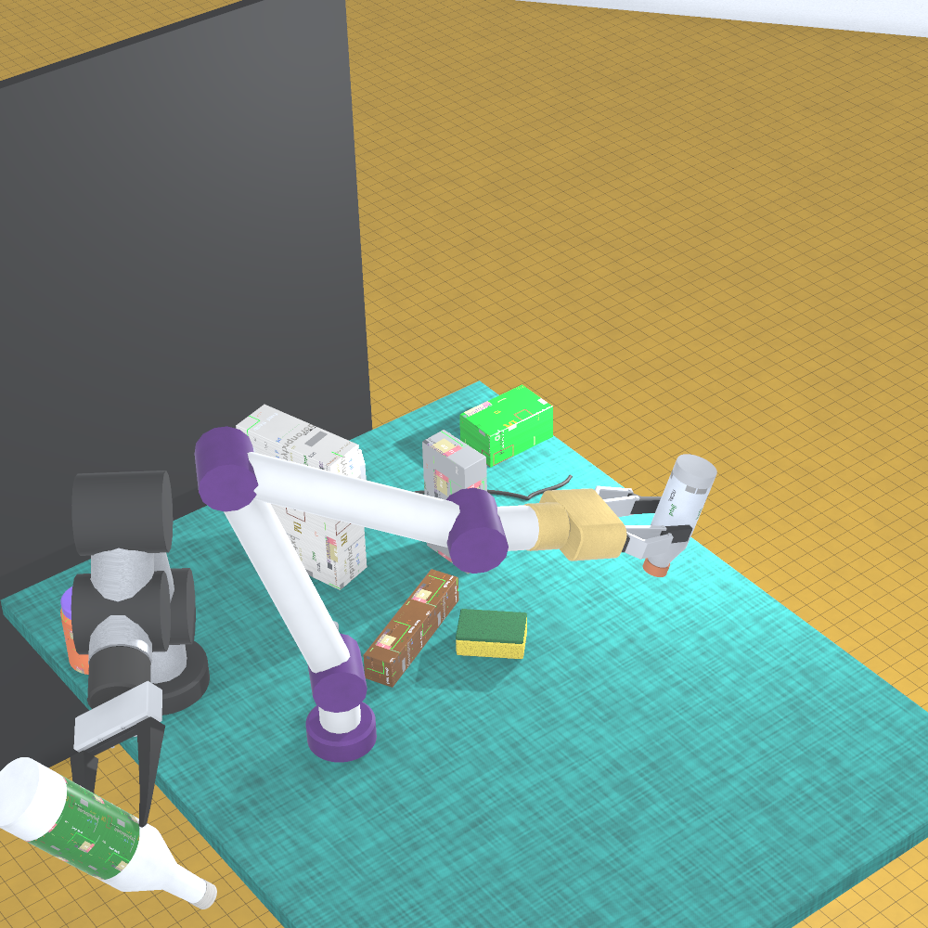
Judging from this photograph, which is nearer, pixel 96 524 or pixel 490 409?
pixel 96 524

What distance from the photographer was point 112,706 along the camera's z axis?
95.07 inches

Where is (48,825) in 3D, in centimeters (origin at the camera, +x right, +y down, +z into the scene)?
(-42.5, 37.0, 221.2)

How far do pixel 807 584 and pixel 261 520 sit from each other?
1.700 meters

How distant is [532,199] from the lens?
4964 millimetres

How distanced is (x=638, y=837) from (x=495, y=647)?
0.352 meters

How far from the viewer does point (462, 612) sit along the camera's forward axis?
2788mm

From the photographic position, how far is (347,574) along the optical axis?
9.446 feet

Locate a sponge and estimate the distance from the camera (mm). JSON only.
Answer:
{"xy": [491, 634], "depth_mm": 2753}

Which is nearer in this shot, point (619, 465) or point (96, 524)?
point (96, 524)

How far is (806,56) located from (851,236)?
2.863 feet

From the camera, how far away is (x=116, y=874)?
7.506 ft

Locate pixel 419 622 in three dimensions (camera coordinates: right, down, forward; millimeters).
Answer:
(-56, 202, 2761)

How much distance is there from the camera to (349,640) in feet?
8.508

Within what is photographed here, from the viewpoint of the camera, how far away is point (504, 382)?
14.404 feet

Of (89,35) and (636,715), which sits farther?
(89,35)

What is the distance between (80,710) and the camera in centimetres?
353.4

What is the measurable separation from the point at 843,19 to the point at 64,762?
10.110ft
